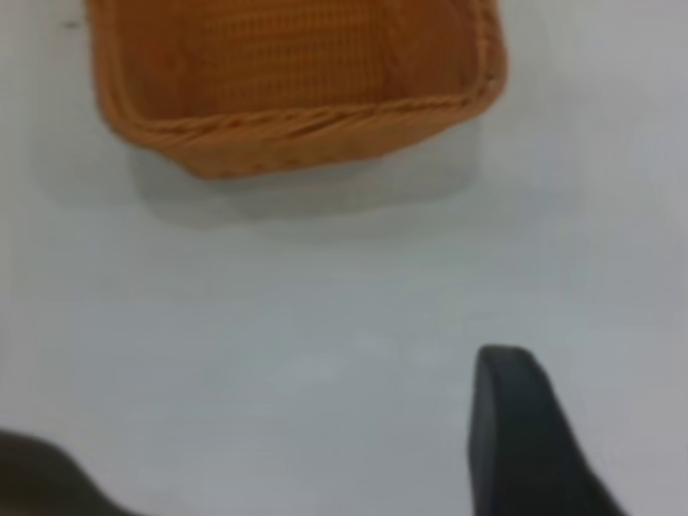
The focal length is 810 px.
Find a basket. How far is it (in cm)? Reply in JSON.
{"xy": [288, 23], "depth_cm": 50.3}
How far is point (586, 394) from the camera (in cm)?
42.4
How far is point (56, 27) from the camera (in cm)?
51.0
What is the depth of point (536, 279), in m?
0.45
